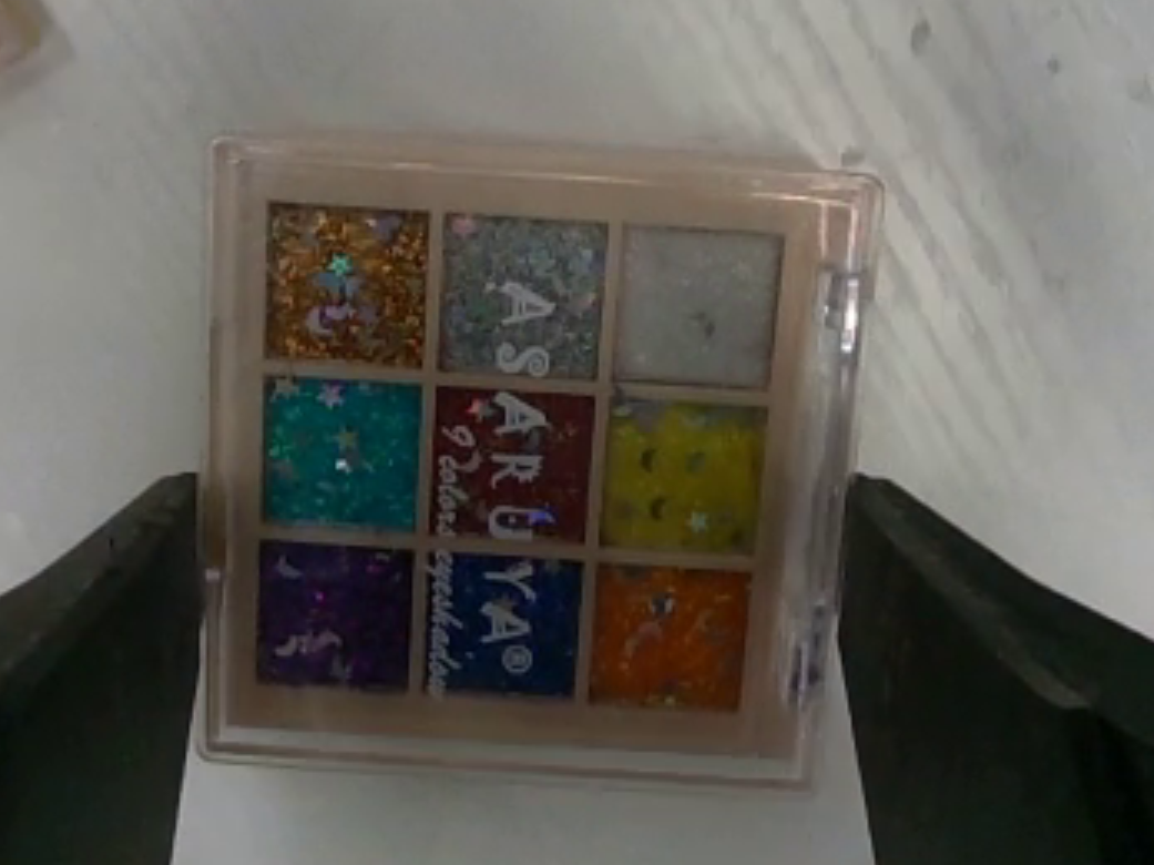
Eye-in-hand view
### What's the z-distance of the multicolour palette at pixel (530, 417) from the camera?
Roughly 139 mm.

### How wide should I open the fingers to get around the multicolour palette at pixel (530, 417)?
Roughly 70 mm.

